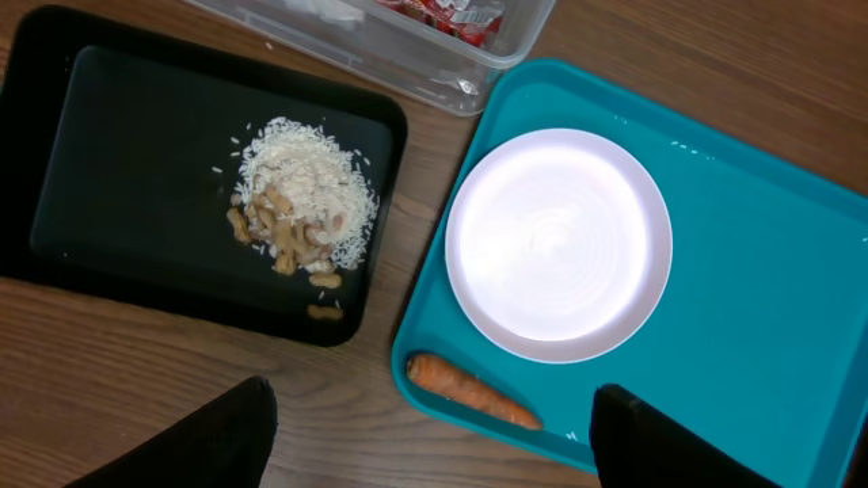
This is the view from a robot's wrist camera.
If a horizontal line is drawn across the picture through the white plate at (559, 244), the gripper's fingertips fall below it.
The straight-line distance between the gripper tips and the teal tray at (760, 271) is 42 centimeters.
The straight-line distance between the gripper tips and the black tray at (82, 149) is 38 centimeters.
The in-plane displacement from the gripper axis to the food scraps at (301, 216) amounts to 10 centimeters left and 6 centimeters down.
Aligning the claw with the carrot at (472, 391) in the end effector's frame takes 3 centimeters right and 18 centimeters down.
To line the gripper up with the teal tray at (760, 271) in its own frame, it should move 29 centimeters right and 12 centimeters down.
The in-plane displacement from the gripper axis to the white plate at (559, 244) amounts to 10 centimeters right and 9 centimeters down.
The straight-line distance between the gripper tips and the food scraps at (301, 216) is 27 centimeters.
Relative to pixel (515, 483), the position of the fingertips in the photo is higher.
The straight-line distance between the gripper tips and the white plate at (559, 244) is 29 centimeters.
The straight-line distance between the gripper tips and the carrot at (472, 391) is 26 centimeters.
